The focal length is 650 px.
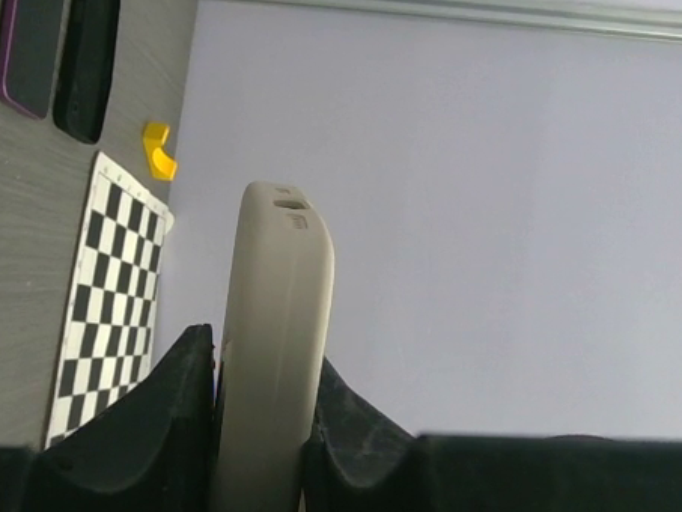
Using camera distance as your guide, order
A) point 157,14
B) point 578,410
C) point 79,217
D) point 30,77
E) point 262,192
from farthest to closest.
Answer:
point 578,410
point 157,14
point 79,217
point 30,77
point 262,192

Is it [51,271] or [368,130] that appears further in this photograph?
[368,130]

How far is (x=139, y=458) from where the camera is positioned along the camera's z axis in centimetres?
7.0

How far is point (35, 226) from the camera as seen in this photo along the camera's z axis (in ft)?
1.65

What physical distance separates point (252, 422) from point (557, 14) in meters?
0.95

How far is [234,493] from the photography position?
0.09 meters

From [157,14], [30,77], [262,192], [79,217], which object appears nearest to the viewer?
[262,192]

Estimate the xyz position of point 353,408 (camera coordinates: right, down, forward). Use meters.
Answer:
(0.001, 0.022, 0.094)

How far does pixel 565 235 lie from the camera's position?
0.93m

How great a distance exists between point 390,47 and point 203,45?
0.880ft

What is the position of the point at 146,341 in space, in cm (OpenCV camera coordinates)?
(-26.7, 11.7, 86.6)

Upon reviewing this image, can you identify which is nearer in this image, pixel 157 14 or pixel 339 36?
pixel 157 14

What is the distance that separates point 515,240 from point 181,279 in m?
0.47

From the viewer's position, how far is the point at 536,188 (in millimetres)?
928

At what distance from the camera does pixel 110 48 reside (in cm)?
58.6

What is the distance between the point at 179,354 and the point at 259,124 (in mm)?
843

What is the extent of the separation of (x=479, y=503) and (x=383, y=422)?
58 mm

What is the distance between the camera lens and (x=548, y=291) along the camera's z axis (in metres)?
0.92

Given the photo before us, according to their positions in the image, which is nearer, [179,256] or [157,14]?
[157,14]

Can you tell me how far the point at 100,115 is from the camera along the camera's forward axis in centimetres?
58.2

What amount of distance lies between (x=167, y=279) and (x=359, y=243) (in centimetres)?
28.0

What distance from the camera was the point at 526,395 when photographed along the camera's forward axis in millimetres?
921

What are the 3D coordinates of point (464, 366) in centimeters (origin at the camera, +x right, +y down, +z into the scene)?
(16.6, 15.2, 92.1)
